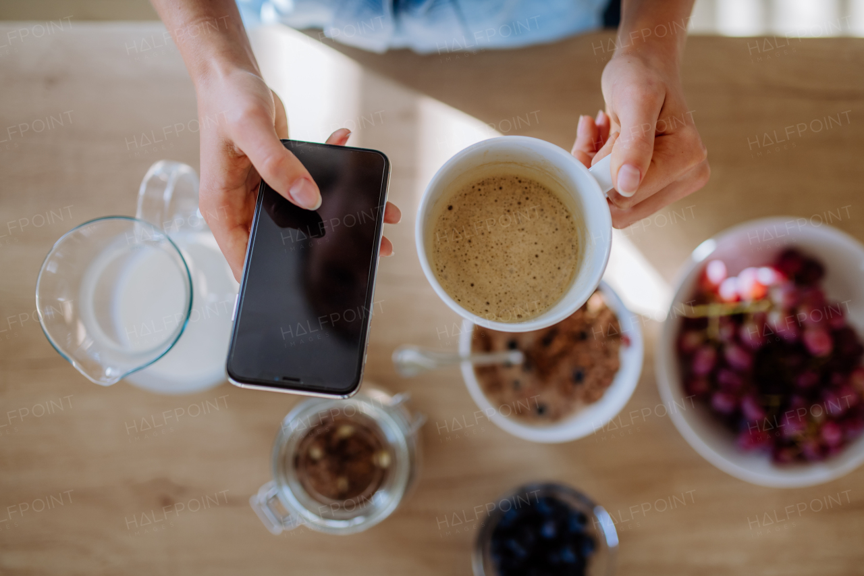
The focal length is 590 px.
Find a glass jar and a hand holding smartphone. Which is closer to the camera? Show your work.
Glass jar: pixel (330, 424), depth ≈ 43.9 cm
Hand holding smartphone: pixel (311, 279), depth ≈ 33.1 cm
Comparison: 33.1 < 43.9
Answer: hand holding smartphone
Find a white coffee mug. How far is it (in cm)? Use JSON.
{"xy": [541, 169], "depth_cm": 32.5}
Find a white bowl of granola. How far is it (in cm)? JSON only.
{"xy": [545, 373], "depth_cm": 43.0}
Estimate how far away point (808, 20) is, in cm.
52.0
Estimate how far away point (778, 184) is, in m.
0.455
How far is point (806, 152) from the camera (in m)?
0.453
